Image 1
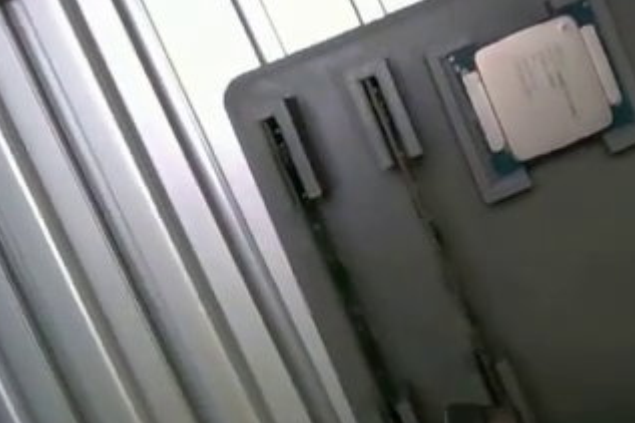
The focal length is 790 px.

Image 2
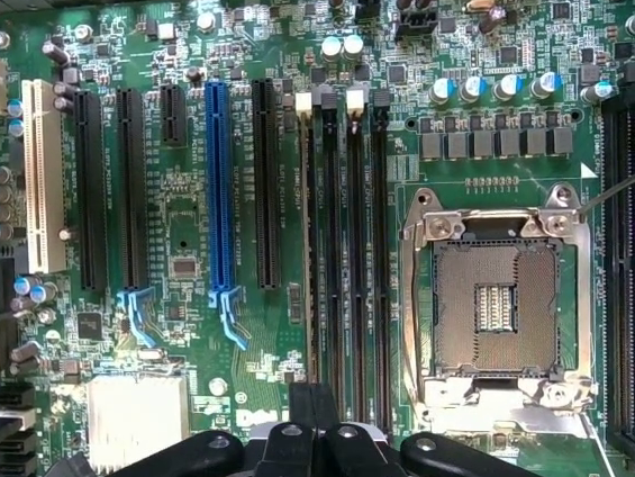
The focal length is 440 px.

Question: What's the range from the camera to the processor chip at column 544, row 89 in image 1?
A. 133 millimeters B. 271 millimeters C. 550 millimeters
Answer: B.

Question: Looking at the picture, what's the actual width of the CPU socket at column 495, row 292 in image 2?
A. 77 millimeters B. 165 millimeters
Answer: A.

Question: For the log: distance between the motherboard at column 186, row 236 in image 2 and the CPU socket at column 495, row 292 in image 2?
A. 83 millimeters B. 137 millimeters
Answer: B.

